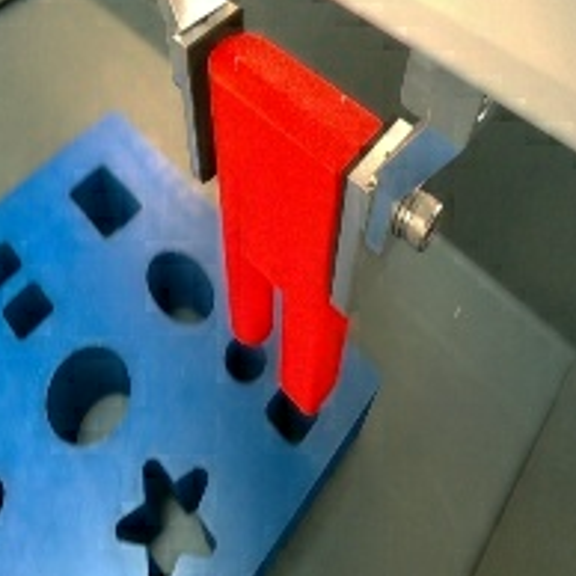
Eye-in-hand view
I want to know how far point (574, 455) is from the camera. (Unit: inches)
10.4 inches
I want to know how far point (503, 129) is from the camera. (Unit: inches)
11.4 inches
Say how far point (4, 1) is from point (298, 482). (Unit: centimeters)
46.2 centimeters
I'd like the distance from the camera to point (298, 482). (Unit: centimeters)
22.0 centimeters
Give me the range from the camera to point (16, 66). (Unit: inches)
16.1 inches
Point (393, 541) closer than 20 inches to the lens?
yes
